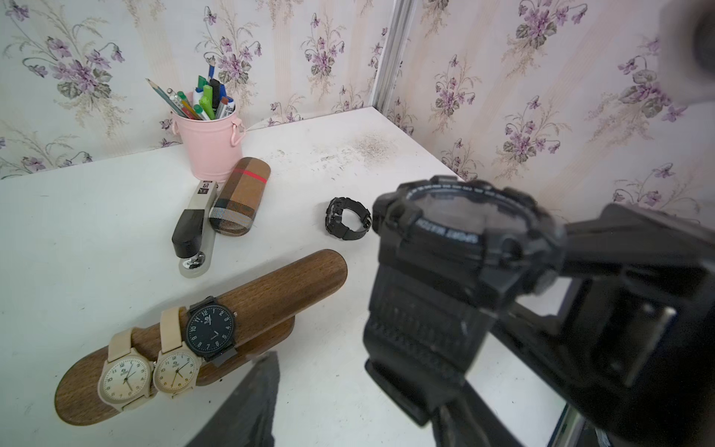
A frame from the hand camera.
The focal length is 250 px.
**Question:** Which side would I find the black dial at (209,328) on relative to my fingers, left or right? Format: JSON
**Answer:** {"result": "left"}

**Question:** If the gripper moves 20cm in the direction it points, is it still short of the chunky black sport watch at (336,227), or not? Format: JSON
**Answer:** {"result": true}

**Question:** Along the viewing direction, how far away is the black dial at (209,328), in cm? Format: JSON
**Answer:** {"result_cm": 22.5}

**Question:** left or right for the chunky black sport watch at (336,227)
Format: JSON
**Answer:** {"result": "left"}

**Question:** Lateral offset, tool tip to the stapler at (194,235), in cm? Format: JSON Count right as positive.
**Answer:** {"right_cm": -19.9}

